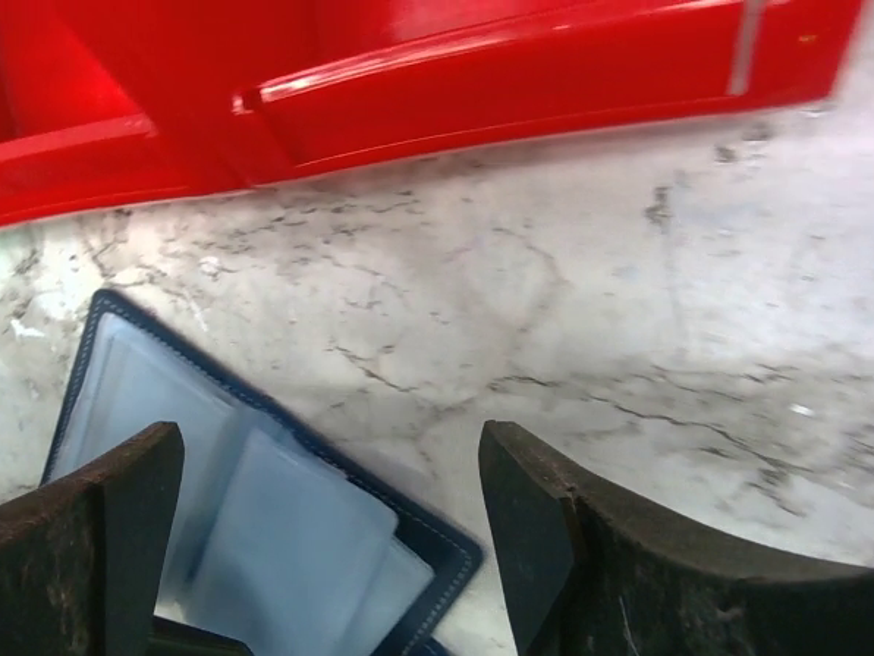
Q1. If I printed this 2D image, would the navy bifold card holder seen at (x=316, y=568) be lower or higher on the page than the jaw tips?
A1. Lower

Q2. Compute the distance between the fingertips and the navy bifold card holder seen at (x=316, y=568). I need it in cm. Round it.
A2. Approximately 7 cm

